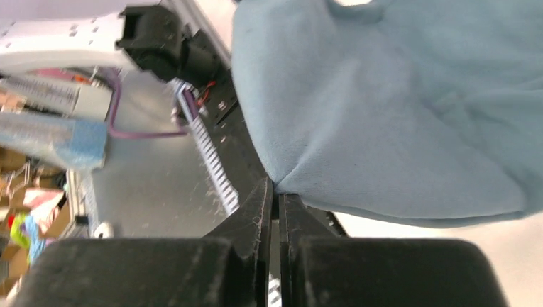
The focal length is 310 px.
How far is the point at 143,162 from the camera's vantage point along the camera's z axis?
60.4 centimetres

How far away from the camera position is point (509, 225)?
236mm

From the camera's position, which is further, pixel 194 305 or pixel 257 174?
pixel 257 174

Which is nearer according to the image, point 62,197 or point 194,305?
point 194,305

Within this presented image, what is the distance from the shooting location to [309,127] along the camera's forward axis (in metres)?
0.165

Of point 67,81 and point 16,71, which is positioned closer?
point 16,71

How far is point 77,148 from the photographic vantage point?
67.9 cm

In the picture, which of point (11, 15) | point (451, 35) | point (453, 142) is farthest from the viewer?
point (11, 15)

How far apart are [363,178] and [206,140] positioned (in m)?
0.359

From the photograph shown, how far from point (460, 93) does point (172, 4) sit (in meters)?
0.609

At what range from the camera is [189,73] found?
0.468 metres

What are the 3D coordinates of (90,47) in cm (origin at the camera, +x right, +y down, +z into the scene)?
(-23.7, -13.8, 40.5)

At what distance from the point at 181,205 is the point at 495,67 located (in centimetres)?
44.9

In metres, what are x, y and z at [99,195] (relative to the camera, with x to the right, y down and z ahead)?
(-0.384, 0.094, 0.697)

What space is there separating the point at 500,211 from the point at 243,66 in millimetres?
214

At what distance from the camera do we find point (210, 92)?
502 mm

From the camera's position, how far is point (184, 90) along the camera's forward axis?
1.852 ft

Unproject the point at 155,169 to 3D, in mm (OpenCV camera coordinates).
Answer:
(-215, 29, 575)

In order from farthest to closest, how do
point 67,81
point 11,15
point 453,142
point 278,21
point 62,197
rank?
1. point 62,197
2. point 67,81
3. point 11,15
4. point 453,142
5. point 278,21

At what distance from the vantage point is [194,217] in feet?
1.566

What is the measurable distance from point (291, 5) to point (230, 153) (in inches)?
10.56

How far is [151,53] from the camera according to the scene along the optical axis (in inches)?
16.10

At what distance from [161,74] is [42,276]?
0.447m
